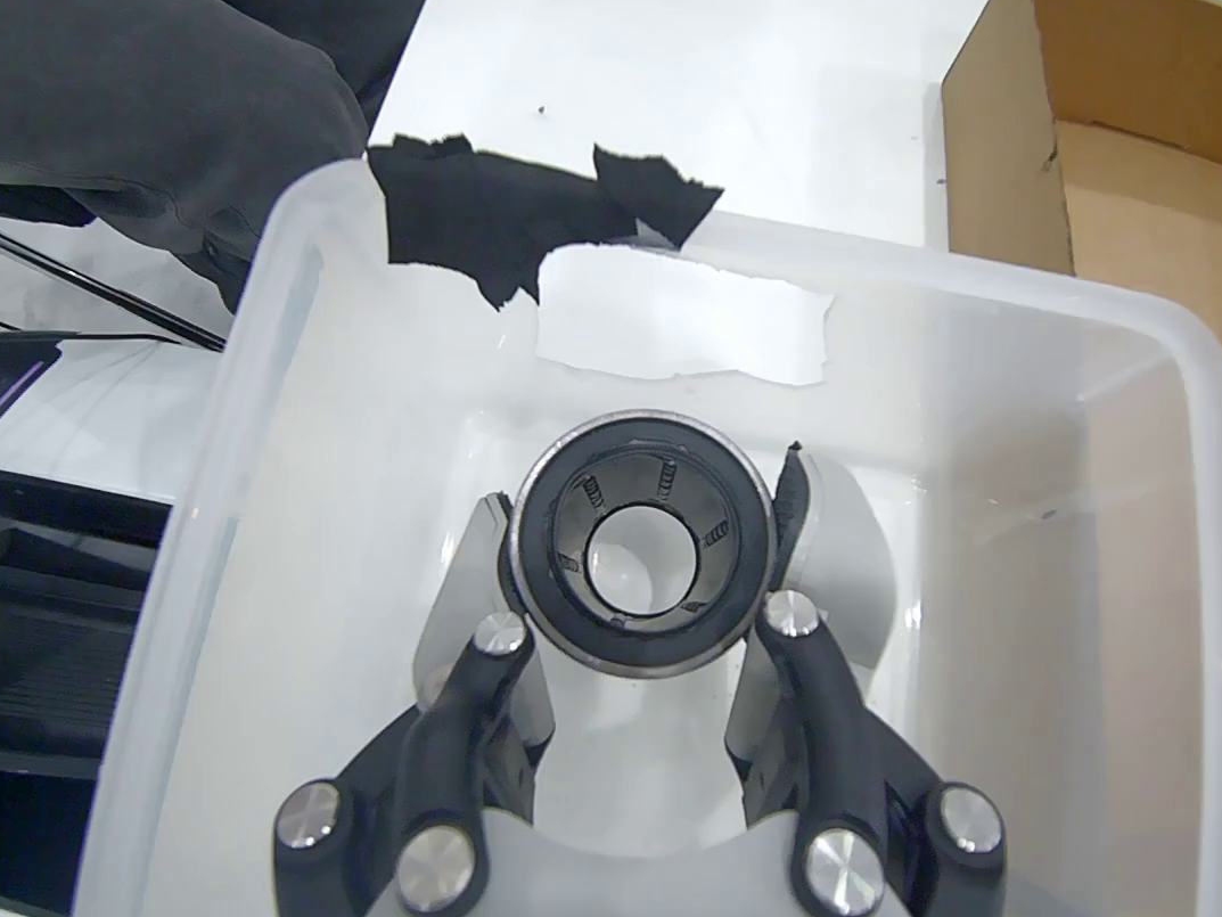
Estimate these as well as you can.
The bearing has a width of 0.051 meters.
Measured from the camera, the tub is 0.105 meters away.
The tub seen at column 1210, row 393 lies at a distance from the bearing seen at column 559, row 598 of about 0.140 meters.
